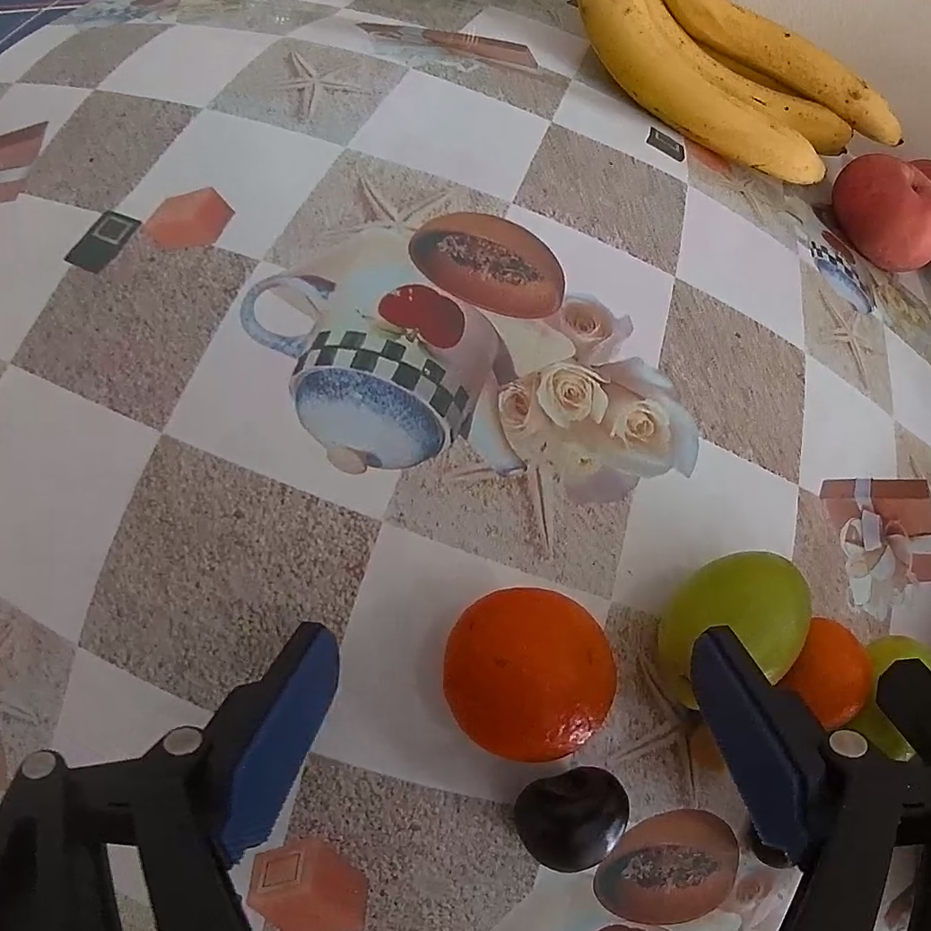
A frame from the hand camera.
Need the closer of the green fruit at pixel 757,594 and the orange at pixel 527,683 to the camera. The orange is nearer the lens.
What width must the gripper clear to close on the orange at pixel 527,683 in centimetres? Close to 3.7 centimetres.
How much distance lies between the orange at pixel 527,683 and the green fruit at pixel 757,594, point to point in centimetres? Approximately 6.4 centimetres.
